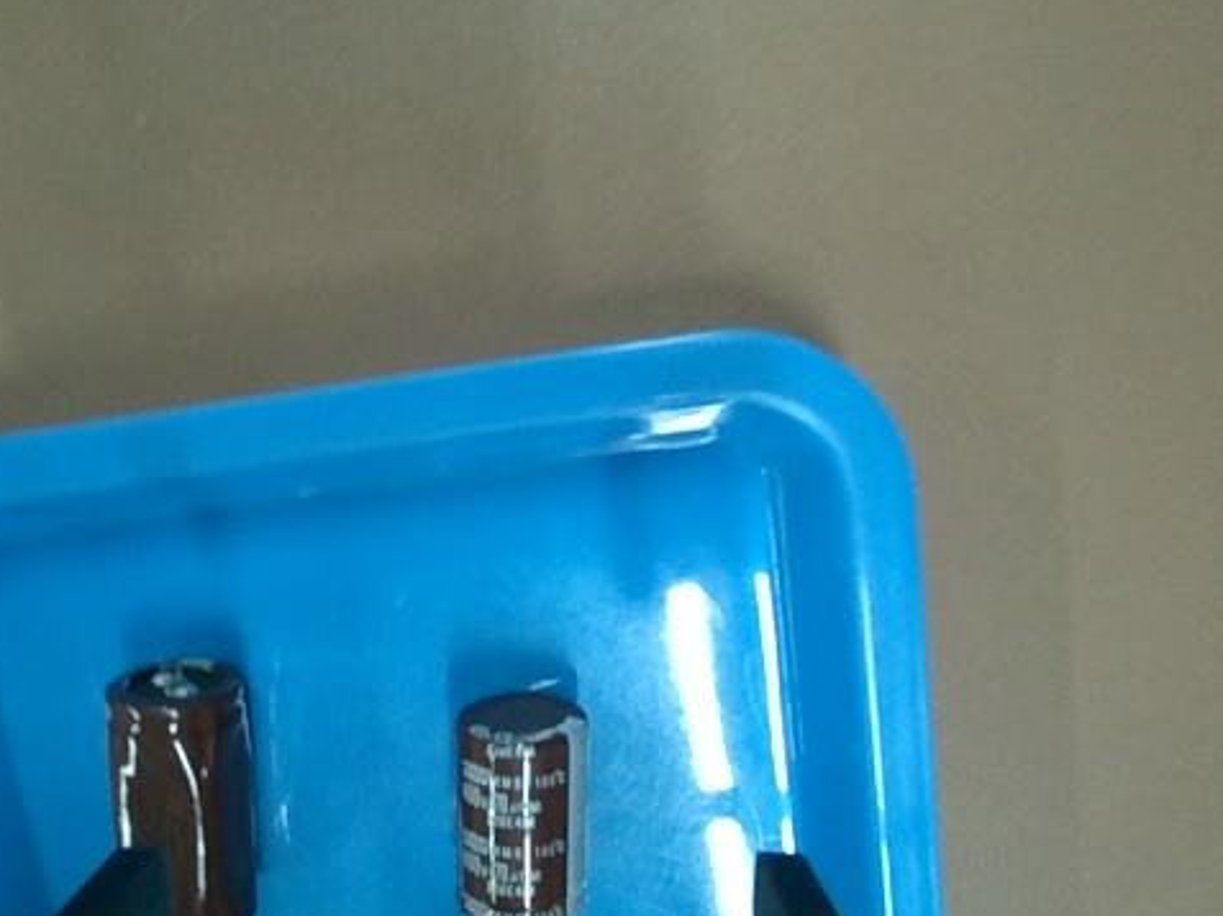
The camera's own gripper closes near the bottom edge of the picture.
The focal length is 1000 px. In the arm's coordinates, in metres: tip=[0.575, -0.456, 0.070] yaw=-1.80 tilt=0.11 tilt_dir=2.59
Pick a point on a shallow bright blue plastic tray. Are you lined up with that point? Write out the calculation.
Shallow bright blue plastic tray: pixel (655, 529)
Going straight down, the gripper lands at: (483, 775)
Gap right in the picture ~ 0.039 m
Gap up in the picture ~ 0.048 m
Picture right, in the arm's axes = (cos(yaw), sin(yaw)) = (cos(-1.80), sin(-1.80)) = (-0.227, -0.974)
Picture up, in the arm's axes = (-sin(yaw), cos(yaw)) = (0.974, -0.227)
Move = gap right * picture right + gap up * picture up = 0.039 * (-0.227, -0.974) + 0.048 * (0.974, -0.227) = (0.038, -0.049) m
Goal = tip + move = (0.575, -0.456) + (0.038, -0.049) = (0.613, -0.505) m
Distance to move = sqrt(0.038**2 + (-0.049)**2) = 0.062 m
Lined up (within 0.02 m)? 0.062 >= 0.02, so no
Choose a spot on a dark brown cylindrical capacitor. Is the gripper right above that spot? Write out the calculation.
Dark brown cylindrical capacitor: pixel (183, 742)
Going straight down, the gripper lands at: (483, 775)
Gap right in the picture ~ -0.065 m
Gap up in the picture ~ 0.006 m
Picture right, in the arm's axes = (cos(yaw), sin(yaw)) = (cos(-1.80), sin(-1.80)) = (-0.227, -0.974)
Picture up, in the arm's axes = (-sin(yaw), cos(yaw)) = (0.974, -0.227)
Move = gap right * picture right + gap up * picture up = -0.065 * (-0.227, -0.974) + 0.006 * (0.974, -0.227) = (0.021, 0.062) m
Goal = tip + move = (0.575, -0.456) + (0.021, 0.062) = (0.596, -0.394) m
Distance to move = sqrt(0.021**2 + 0.062**2) = 0.065 m
Lined up (within 0.02 m)? 0.065 >= 0.02, so no
